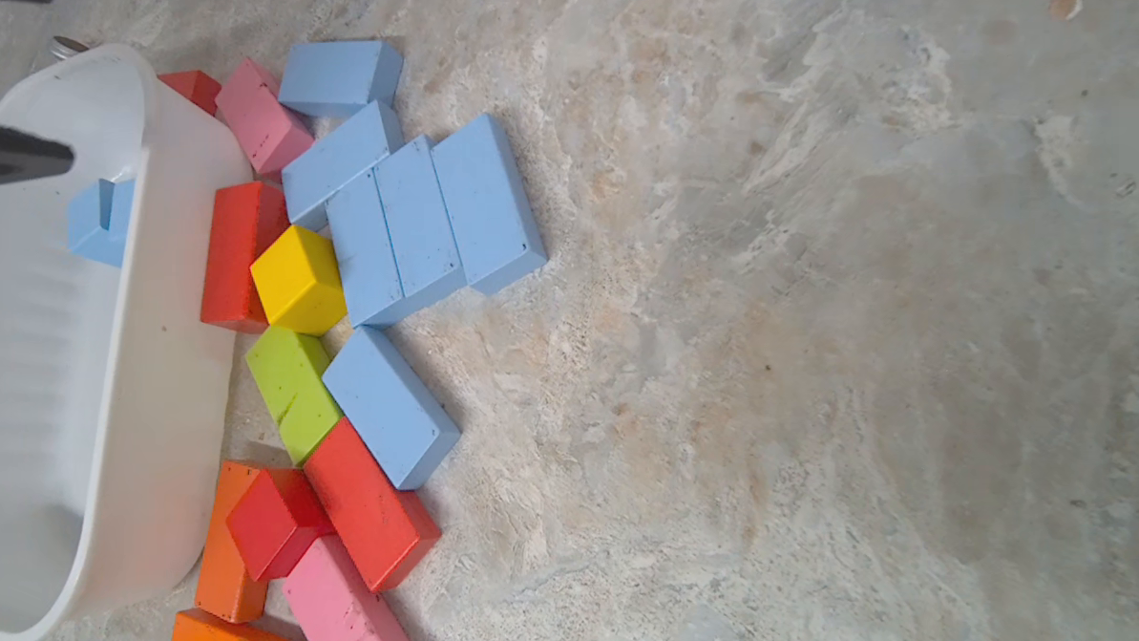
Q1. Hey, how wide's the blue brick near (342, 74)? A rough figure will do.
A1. 3 centimeters.

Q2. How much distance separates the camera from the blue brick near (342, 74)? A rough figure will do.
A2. 30 centimeters.

